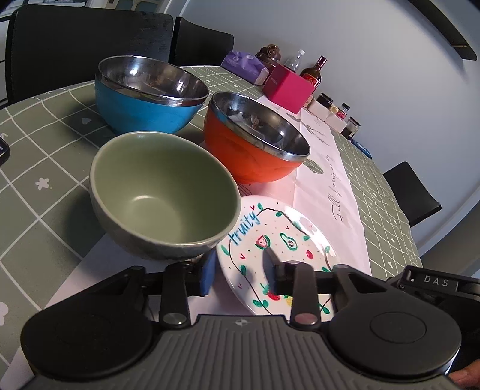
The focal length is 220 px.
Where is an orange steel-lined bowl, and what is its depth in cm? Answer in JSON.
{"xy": [251, 144], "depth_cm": 19.8}
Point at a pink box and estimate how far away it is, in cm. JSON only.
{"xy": [288, 90], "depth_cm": 63.1}
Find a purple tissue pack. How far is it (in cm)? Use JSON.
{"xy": [244, 64], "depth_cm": 68.1}
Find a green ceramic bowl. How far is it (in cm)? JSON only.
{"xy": [162, 192], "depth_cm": 17.5}
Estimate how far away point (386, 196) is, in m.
0.604
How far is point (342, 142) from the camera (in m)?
0.795
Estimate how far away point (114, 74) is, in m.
0.188
